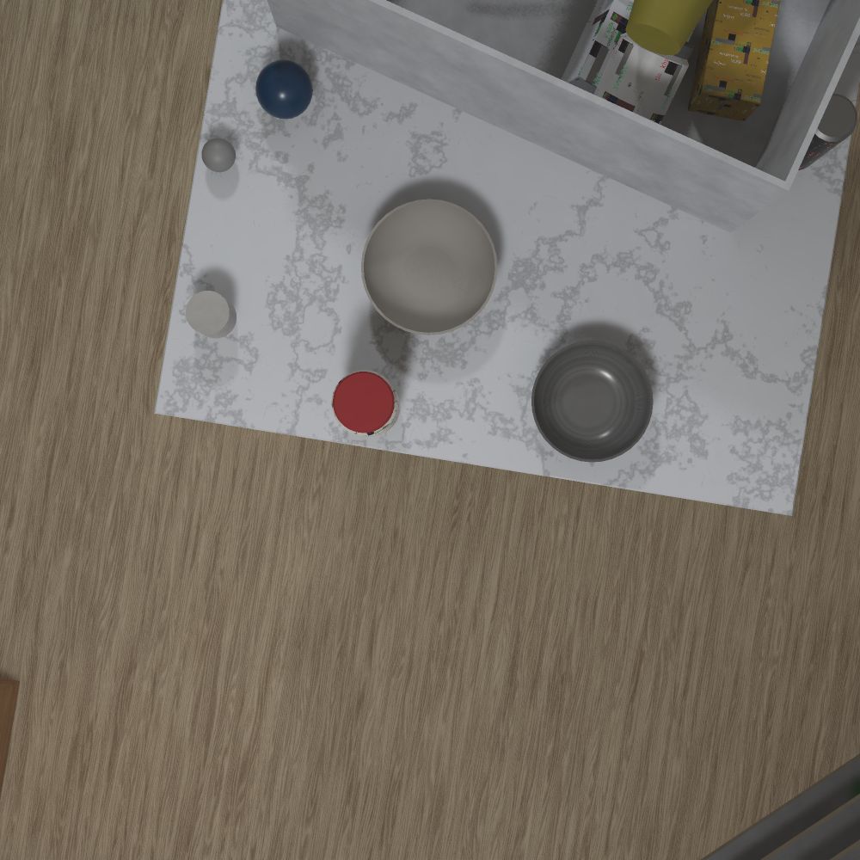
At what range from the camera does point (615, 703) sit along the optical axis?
225.6cm

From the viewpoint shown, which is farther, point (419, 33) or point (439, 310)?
point (439, 310)

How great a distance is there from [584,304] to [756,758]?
51.03 inches

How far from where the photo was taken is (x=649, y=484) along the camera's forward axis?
1349 mm

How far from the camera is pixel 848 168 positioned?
7.467 ft

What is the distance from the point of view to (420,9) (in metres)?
1.357

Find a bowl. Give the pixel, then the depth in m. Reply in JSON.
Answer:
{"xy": [429, 267], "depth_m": 1.350}

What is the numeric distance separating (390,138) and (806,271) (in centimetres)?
52.4

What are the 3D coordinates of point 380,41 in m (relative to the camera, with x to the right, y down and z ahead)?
(-0.055, -0.428, 1.245)

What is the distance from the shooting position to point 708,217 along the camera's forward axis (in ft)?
4.375

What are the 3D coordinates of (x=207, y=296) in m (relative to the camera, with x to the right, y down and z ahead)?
(-0.257, -0.154, 1.304)

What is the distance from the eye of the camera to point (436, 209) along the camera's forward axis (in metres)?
1.324

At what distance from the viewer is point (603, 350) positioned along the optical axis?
132.5cm

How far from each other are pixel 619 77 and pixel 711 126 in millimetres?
187

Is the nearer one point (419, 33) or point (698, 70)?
point (419, 33)

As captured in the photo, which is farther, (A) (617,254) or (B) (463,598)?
(B) (463,598)

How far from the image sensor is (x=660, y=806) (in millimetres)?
2252

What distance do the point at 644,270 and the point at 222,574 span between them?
4.027ft
